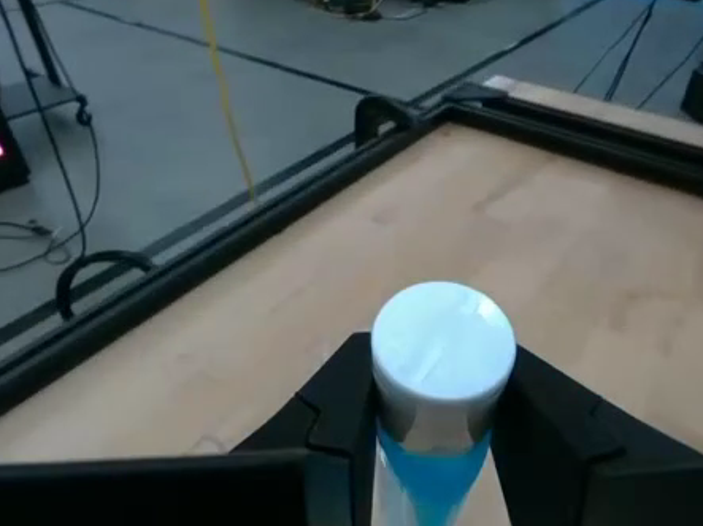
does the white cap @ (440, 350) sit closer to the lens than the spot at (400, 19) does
yes
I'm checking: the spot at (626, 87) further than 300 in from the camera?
no
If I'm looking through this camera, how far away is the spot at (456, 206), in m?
0.459 m
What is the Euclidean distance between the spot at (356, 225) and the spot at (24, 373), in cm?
25.3 cm
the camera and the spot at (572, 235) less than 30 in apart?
yes
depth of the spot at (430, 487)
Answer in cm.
9.3 cm
